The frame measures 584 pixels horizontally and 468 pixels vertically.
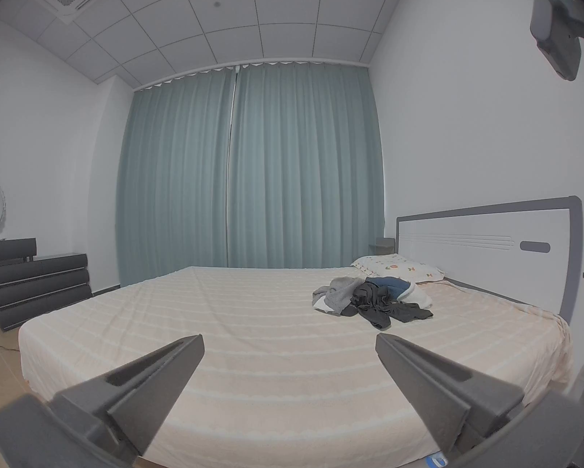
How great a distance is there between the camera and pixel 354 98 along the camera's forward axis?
76.17 inches

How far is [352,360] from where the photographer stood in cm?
39.3

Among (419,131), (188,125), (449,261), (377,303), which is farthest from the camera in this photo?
(188,125)

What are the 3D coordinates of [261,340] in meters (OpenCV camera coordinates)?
(-0.088, 0.308, 0.492)

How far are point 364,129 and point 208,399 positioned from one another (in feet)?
8.107

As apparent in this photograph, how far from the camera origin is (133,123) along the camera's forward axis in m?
1.904

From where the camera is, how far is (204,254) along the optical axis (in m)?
1.911

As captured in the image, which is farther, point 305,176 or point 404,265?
point 305,176

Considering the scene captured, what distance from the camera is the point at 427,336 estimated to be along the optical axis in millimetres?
450

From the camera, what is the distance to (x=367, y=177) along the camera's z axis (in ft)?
6.426

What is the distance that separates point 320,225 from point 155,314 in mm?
1634

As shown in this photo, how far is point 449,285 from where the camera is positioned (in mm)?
884

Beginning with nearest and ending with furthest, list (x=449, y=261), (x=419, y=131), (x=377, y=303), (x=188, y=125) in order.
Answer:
(x=377, y=303) → (x=449, y=261) → (x=419, y=131) → (x=188, y=125)

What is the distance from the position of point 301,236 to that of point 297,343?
1483mm

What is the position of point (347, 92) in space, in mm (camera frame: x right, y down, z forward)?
(675, -1713, 1933)

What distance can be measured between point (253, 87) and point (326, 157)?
1.257 m

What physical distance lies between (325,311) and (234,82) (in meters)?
2.637

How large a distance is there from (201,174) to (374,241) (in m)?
2.039

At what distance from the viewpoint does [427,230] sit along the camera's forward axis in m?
1.195

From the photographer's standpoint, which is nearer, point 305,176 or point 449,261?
point 449,261

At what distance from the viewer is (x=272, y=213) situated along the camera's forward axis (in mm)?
1927

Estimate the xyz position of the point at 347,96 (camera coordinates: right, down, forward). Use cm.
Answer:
(66.8, -165.0, 193.3)

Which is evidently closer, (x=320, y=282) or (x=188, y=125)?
(x=320, y=282)
